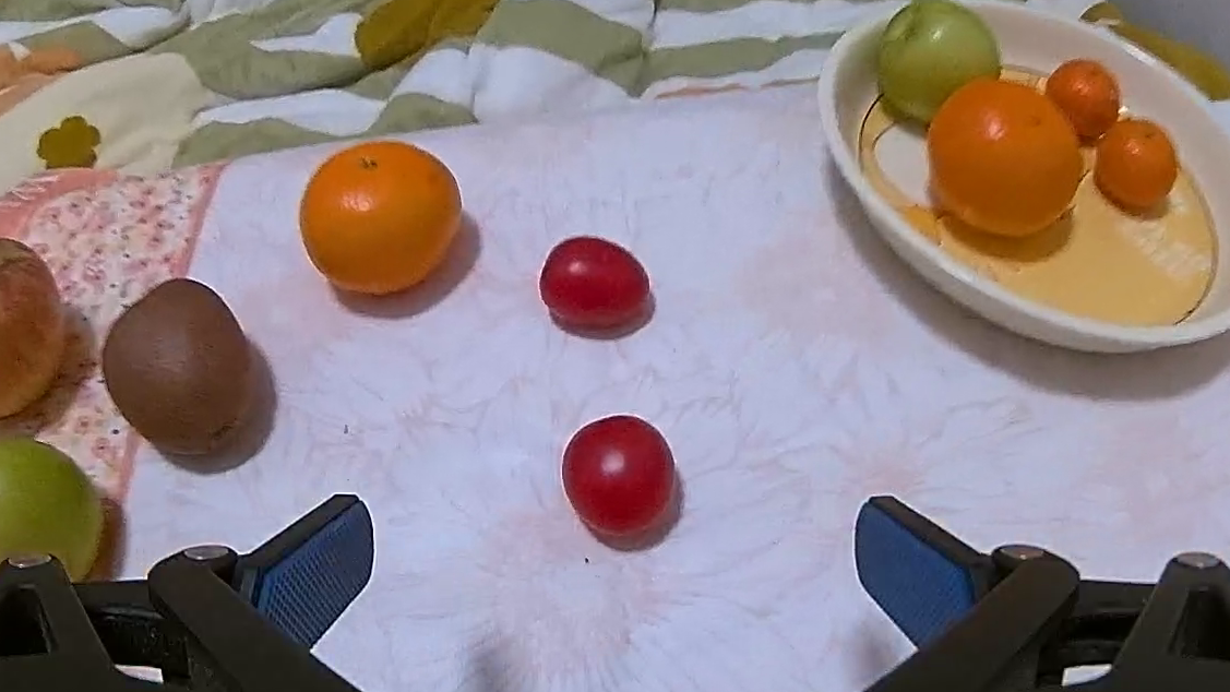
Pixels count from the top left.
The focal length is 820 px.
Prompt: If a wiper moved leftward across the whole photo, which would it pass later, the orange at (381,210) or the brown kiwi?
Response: the brown kiwi

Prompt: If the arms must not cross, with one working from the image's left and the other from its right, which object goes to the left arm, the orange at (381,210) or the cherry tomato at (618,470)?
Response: the orange

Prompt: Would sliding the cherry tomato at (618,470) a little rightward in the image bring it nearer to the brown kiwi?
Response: no

